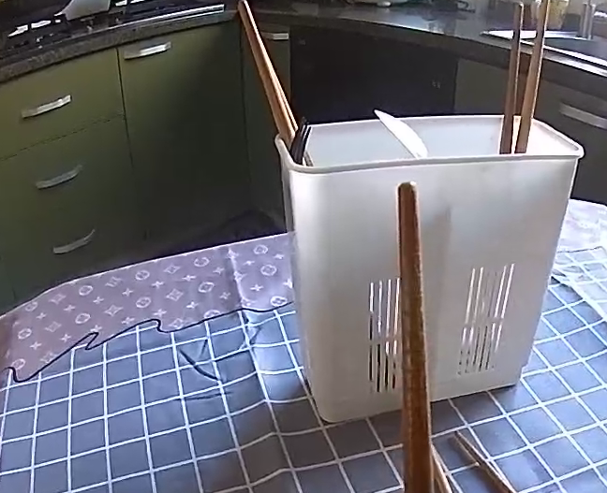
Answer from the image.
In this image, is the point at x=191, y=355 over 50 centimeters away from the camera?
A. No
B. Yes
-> A
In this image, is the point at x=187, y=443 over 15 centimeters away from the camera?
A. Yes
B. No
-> A
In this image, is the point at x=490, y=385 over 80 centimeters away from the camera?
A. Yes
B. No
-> B
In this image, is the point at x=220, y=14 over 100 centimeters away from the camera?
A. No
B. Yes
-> B
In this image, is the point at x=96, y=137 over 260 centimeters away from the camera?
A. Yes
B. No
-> B
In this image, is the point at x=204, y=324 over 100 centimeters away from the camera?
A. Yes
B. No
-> B
